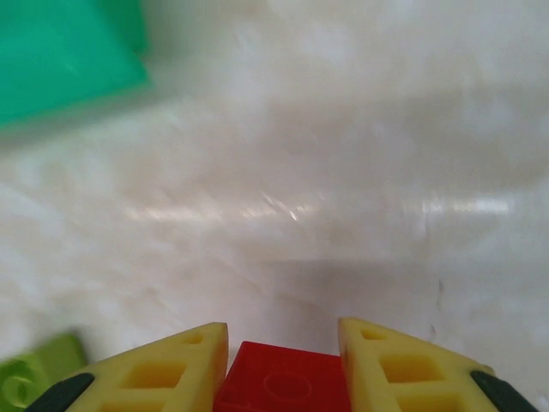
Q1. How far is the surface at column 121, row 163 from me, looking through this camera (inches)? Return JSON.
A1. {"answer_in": 5.8}

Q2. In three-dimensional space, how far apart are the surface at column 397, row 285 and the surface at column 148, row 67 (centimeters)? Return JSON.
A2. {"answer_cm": 13.3}

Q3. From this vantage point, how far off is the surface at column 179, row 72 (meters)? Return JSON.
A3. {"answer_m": 0.138}

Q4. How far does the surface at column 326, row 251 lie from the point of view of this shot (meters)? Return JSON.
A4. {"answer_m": 0.129}

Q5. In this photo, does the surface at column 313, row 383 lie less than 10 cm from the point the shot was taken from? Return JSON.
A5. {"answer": true}

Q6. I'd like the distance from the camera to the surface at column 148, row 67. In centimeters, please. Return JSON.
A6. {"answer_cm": 14.1}

